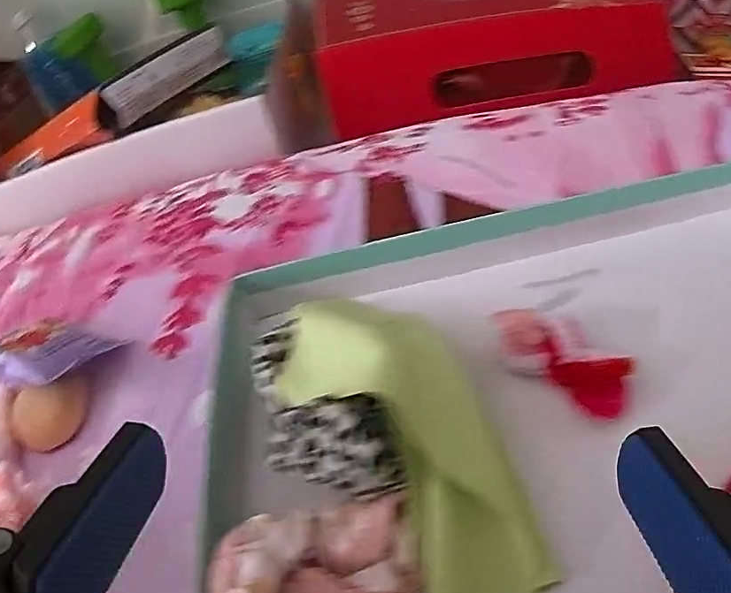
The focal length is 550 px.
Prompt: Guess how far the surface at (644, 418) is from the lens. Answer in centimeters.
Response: 19.5 cm.

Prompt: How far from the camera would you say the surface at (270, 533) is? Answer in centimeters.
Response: 17.1 cm.

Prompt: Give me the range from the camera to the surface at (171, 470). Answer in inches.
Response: 9.2 in.

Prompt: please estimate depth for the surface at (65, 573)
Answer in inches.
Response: 2.7 in.

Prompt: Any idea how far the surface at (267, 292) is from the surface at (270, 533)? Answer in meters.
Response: 0.135 m.

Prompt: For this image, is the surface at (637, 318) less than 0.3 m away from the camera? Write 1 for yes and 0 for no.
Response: 1

